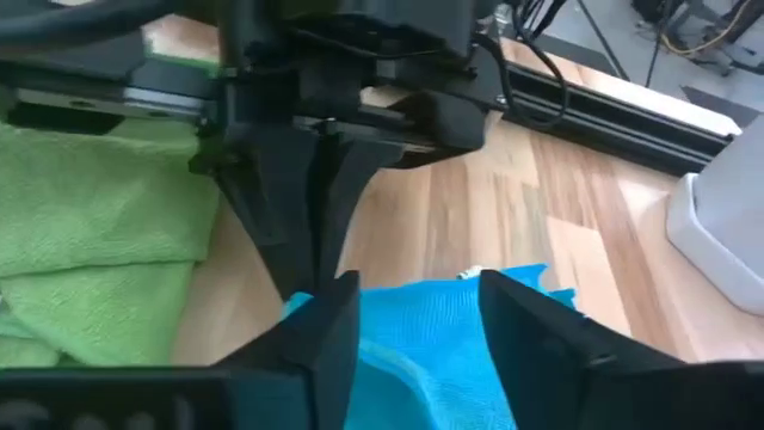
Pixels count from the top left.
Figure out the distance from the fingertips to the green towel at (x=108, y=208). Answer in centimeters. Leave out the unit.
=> 13.3
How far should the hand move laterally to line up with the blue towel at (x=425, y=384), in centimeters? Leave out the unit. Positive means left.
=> -0.7
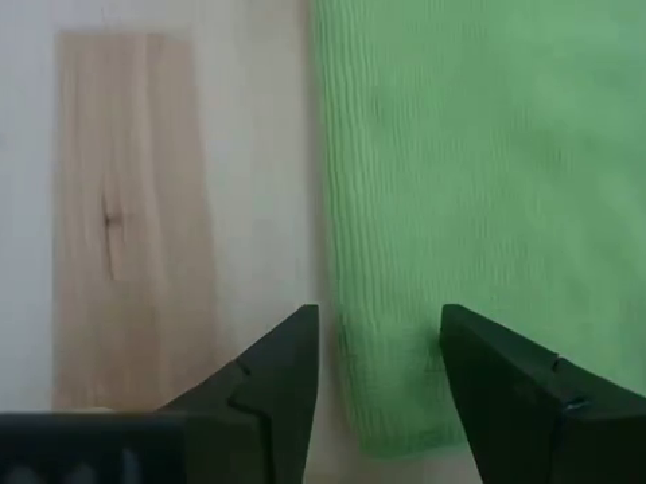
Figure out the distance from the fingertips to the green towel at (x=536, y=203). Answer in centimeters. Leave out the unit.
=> 6.6
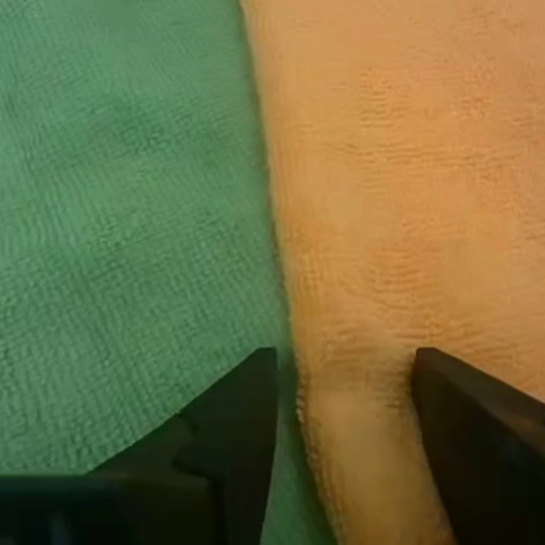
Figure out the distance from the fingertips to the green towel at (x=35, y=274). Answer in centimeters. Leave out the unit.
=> 7.2
